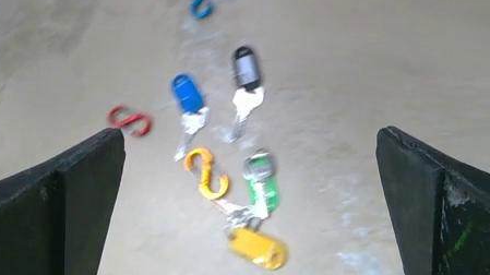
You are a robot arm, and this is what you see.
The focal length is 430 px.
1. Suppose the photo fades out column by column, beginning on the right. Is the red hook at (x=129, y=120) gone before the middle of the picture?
No
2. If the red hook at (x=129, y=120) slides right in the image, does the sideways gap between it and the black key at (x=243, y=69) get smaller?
Yes
